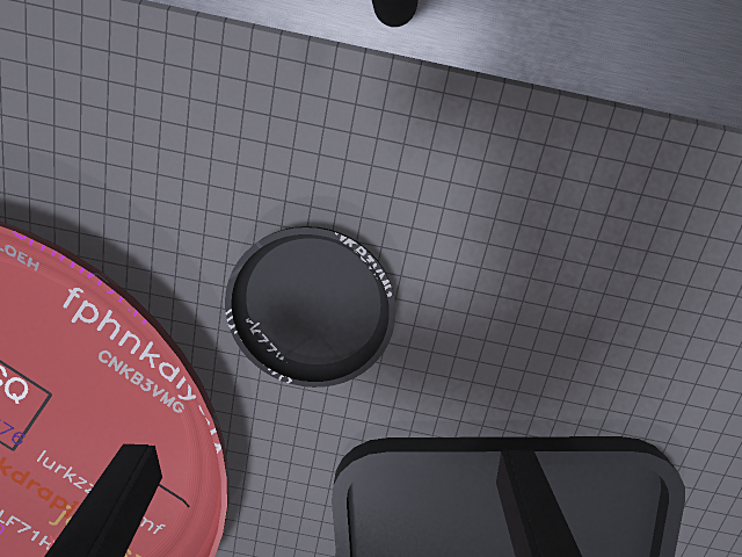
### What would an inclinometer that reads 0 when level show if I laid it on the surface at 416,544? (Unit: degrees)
0

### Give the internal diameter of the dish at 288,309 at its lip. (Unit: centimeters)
6.3

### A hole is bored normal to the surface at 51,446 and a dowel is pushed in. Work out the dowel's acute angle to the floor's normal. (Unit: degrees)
0

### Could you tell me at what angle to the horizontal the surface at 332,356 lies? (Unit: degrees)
2

